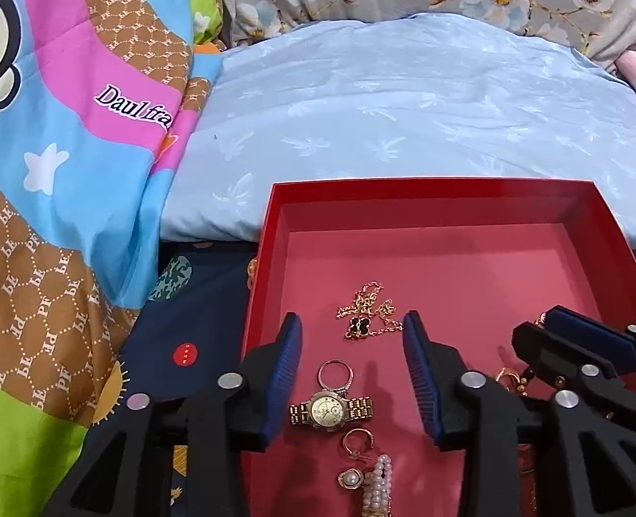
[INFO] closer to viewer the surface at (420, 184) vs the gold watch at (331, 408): gold watch at (331, 408)
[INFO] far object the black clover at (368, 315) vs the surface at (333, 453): black clover at (368, 315)
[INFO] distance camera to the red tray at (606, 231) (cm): 15.9
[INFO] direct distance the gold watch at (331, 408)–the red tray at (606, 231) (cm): 21.9
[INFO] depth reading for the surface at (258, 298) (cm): 16.3
